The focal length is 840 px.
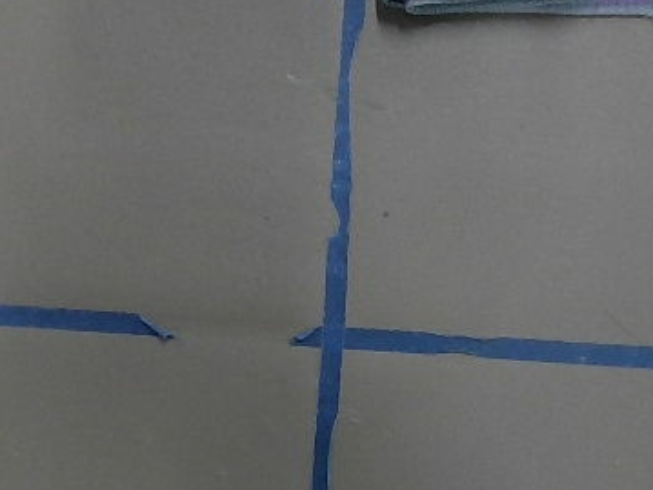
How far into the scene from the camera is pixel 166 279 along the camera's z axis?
1.280 ft

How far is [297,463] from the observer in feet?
1.268

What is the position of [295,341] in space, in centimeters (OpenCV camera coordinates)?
(-1.4, 4.4, 38.7)

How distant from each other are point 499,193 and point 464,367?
80 millimetres

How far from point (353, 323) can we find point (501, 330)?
2.63 inches

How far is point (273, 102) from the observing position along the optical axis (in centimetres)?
38.9

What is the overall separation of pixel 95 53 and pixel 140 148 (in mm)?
50

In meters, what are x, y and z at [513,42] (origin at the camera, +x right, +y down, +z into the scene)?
(0.087, -0.093, 0.385)

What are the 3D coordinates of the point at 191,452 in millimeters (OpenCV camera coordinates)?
(-61, 95, 388)

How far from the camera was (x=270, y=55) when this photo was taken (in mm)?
390

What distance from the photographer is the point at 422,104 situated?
1.268 ft

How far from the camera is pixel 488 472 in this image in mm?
383

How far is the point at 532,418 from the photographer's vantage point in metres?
0.383

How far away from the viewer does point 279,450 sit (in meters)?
0.387

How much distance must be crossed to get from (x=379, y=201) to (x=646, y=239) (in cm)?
12.2

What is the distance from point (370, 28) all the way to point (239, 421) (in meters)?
0.191

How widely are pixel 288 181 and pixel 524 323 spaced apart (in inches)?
4.94

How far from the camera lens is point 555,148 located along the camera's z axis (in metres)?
0.384
